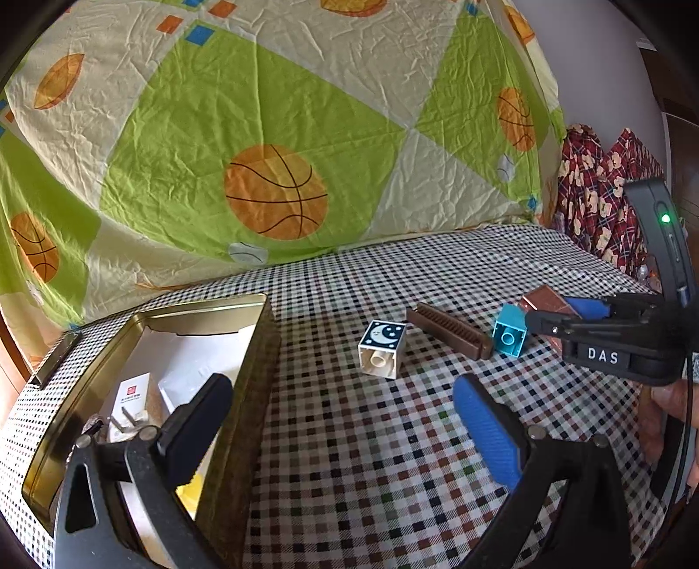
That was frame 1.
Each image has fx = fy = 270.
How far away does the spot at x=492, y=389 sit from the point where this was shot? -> 18.1cm
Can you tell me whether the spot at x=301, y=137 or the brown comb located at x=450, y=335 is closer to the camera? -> the brown comb located at x=450, y=335
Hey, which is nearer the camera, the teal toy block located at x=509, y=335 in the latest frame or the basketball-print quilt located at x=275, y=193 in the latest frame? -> the teal toy block
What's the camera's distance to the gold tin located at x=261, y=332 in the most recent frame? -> 21.8cm
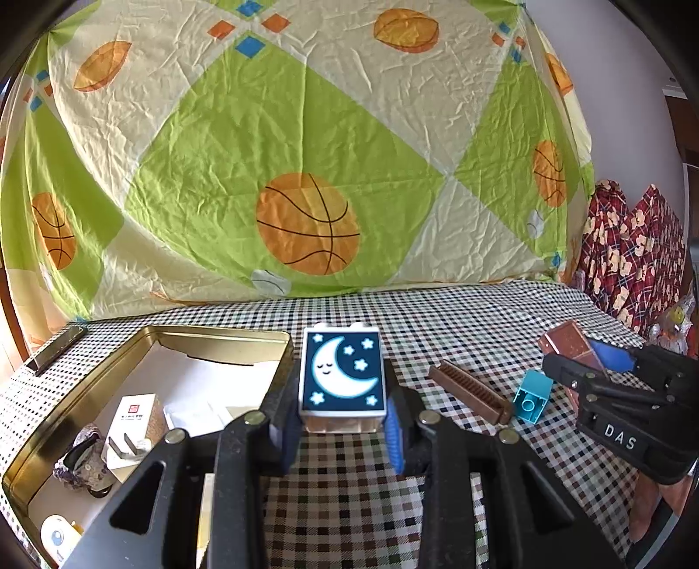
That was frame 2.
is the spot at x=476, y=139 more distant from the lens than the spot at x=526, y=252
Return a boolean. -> false
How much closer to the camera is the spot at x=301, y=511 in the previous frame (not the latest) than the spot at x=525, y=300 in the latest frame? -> 29.0cm
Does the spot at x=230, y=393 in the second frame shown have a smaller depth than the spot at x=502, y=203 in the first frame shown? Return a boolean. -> true
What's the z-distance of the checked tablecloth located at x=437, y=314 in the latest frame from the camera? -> 38.4cm
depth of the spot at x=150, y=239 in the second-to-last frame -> 35.0cm
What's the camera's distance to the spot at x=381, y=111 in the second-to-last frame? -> 35.1cm
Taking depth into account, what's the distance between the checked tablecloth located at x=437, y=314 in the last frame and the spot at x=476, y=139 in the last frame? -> 32.2cm
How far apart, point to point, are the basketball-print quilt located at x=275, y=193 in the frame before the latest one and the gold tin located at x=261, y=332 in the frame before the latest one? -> 24.2cm
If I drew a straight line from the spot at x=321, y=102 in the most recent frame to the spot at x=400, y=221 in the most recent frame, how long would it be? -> 22.4cm
